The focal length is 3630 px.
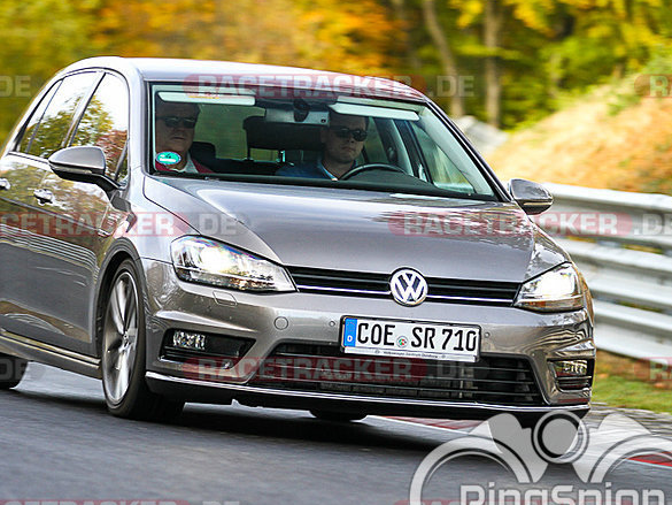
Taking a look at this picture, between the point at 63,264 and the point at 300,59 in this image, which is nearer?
the point at 63,264

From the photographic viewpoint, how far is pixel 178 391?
49.7 feet

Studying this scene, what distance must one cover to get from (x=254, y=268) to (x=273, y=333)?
0.31 meters

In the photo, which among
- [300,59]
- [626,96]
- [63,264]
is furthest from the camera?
[300,59]

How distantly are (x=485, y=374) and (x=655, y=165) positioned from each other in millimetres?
15795

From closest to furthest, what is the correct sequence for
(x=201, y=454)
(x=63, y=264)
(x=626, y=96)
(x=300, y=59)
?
(x=201, y=454) → (x=63, y=264) → (x=626, y=96) → (x=300, y=59)

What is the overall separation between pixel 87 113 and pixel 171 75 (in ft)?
2.89

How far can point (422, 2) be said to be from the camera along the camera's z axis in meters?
79.1

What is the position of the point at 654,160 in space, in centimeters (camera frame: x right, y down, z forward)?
(273, -79, 3116)

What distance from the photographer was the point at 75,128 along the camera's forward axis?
61.2 feet

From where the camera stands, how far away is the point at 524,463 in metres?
15.7

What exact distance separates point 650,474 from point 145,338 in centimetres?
221

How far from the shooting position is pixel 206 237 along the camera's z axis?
49.8 ft

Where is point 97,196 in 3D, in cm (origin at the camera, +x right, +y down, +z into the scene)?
(-112, -26, 1700)

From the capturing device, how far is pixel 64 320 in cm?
1737

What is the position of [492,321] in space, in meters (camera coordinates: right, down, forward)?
(0.65, 0.29, 15.18)

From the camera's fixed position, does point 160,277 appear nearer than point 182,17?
Yes

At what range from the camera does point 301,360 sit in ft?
49.0

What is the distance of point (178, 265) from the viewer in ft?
49.6

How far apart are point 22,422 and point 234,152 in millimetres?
2068

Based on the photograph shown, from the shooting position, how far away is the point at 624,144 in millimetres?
33536

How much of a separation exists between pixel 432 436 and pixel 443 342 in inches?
101

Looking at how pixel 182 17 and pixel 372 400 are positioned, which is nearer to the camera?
pixel 372 400
